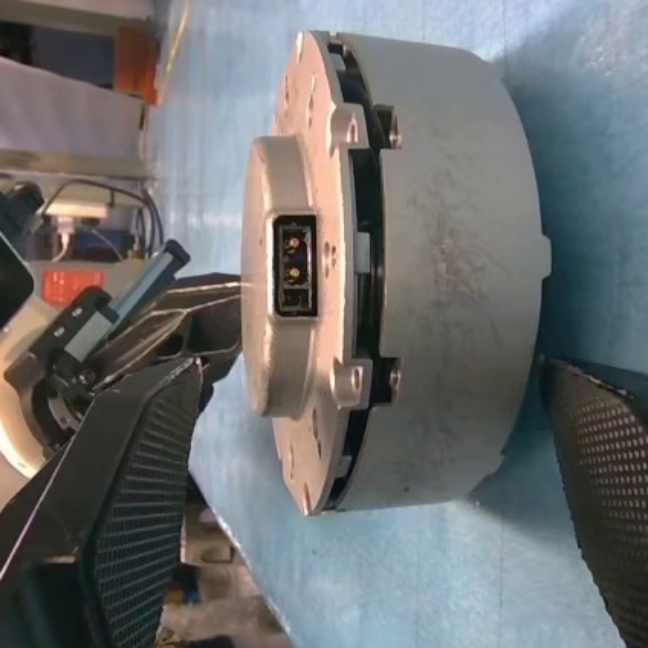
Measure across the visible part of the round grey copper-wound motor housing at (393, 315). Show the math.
Actual span: about 7.9 cm
Opposite edges: (390, 506), (399, 42)
Apparent span = sqrt((399 - 390)^2 + (506 - 42)^2) = 464 px
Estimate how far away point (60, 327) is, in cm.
20.5
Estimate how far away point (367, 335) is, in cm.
8.9
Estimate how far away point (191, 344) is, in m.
0.172
